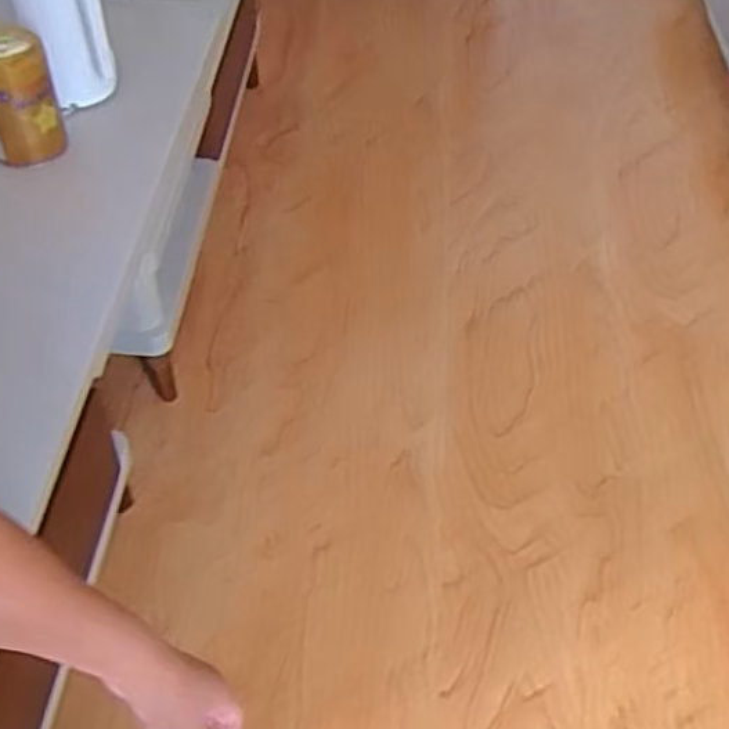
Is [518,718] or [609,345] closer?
[518,718]

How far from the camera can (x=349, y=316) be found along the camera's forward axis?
1842 millimetres

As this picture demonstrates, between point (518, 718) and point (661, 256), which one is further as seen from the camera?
point (661, 256)

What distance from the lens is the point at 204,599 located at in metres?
1.405

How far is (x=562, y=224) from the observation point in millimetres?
2050

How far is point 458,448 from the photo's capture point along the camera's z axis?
1582 mm

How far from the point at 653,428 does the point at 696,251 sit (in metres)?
0.542

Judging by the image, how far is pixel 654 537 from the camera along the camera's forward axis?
1519 millimetres

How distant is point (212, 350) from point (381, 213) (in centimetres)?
57.7

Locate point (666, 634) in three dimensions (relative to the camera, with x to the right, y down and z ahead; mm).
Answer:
(494, 443, 1406)

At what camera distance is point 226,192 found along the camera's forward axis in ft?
6.704

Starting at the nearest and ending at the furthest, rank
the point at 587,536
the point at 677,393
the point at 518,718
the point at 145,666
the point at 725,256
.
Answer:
the point at 145,666 → the point at 518,718 → the point at 587,536 → the point at 677,393 → the point at 725,256

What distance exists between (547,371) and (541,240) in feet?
1.353

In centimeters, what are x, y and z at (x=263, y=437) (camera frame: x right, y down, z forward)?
(-19.3, 14.0, 161.1)

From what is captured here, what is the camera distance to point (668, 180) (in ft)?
6.991

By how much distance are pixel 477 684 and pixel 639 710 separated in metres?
0.252

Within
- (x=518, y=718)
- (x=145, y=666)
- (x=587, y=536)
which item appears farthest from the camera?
(x=587, y=536)

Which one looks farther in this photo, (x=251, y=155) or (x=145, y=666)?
(x=251, y=155)

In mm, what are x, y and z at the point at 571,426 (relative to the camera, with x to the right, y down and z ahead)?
(403, 121, 1660)

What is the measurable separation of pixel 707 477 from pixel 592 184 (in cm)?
85.7

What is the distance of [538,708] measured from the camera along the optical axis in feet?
4.341

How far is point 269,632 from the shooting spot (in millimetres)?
1381

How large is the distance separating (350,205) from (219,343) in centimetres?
52.5
